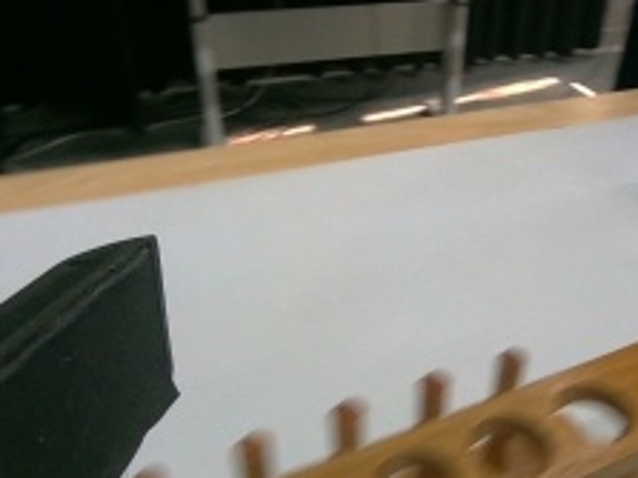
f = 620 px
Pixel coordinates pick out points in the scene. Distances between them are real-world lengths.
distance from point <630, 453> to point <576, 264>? 22.8 cm
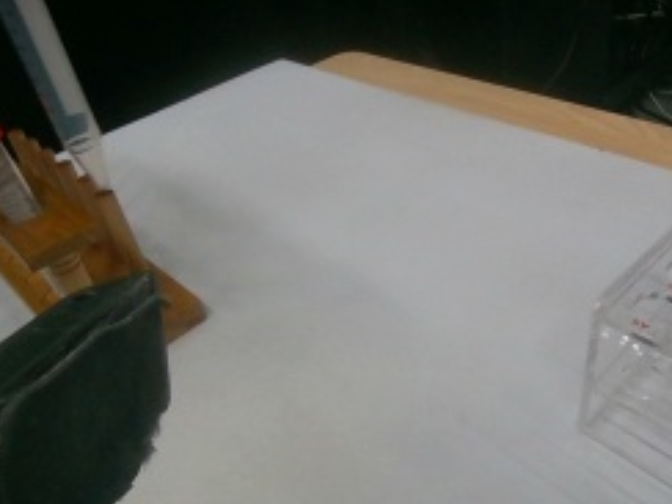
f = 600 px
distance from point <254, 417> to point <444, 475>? 9.5 cm
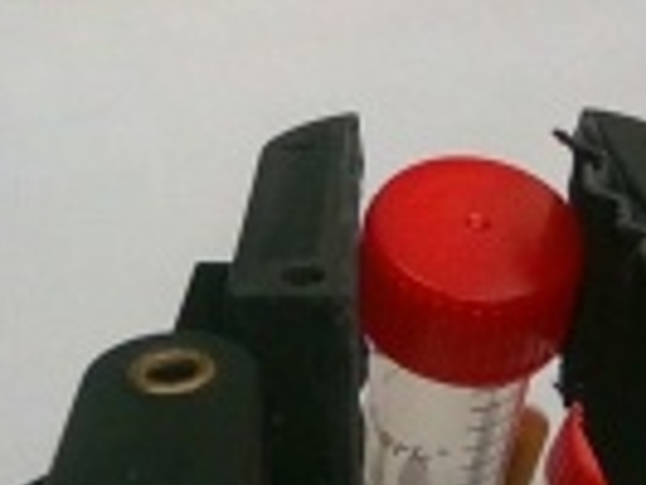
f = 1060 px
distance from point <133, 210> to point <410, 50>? 14.0 cm
